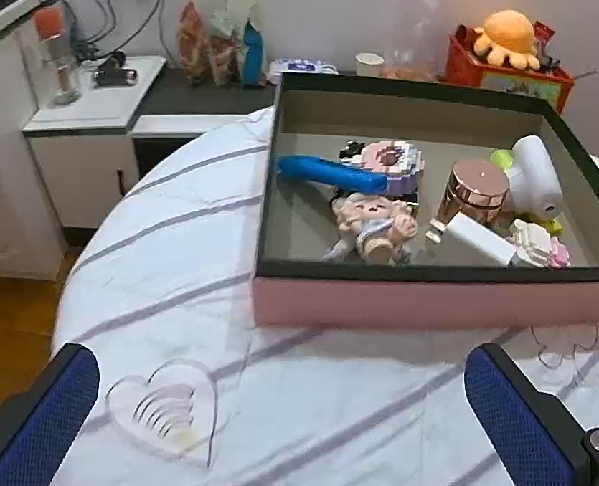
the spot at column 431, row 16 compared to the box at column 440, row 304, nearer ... the box at column 440, row 304
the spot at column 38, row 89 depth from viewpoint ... 97 centimeters
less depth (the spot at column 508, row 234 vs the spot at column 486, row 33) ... the spot at column 508, row 234
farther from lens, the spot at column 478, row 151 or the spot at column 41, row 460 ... the spot at column 478, row 151
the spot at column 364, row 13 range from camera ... 111 centimeters
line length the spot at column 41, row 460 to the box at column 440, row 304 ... 23 centimeters
